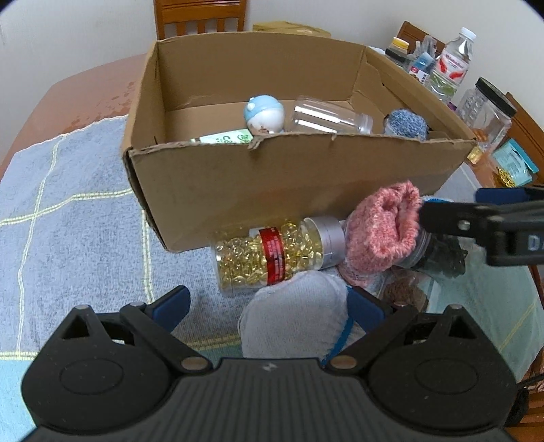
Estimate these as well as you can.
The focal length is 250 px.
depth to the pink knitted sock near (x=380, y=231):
0.138 metres.
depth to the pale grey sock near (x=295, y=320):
0.132 metres.
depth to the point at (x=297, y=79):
0.307 metres.
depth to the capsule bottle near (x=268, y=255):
0.157 metres.
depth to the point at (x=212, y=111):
0.300 metres.
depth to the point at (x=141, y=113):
0.134 metres.
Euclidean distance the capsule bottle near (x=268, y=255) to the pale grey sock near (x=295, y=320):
0.044 metres.
